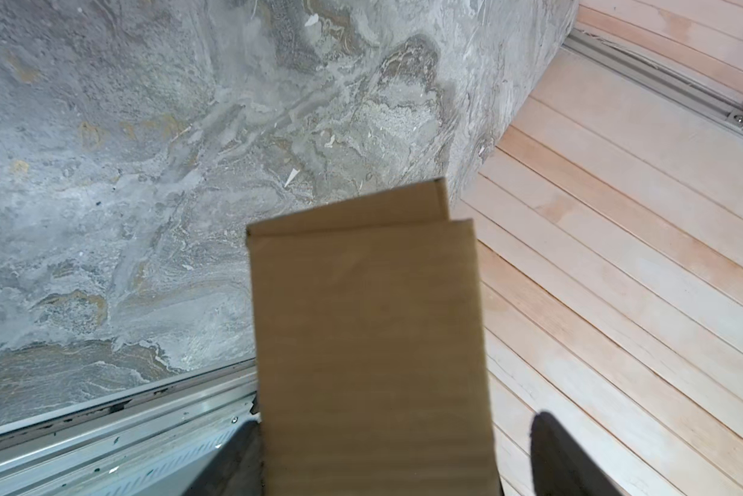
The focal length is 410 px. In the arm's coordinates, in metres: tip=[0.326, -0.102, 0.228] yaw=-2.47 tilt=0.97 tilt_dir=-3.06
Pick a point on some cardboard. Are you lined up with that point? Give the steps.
Cardboard: at (367, 304)
Spot straight below the gripper: (394, 441)
Offset right in the image ≈ 0.014 m (as if seen from straight overhead; perspective puts the point's pixel left of the landing spot)
Offset up in the image ≈ 0.021 m
Image right, in the arm's axes = (cos(yaw), sin(yaw)) = (cos(-2.47), sin(-2.47)) = (-0.783, -0.622)
Image up, in the arm's axes = (-sin(yaw), cos(yaw)) = (0.622, -0.783)
Move = offset right * image right + offset up * image up = 0.014 * (-0.783, -0.622) + 0.021 * (0.622, -0.783) = (0.002, -0.025) m
New position = tip + move = (0.326, -0.102) + (0.002, -0.025) = (0.328, -0.127) m
Length of the move = sqrt(0.002^2 + (-0.025)^2) = 0.025 m
Lined up (within 0.02 m)? 0.025 >= 0.02, so no
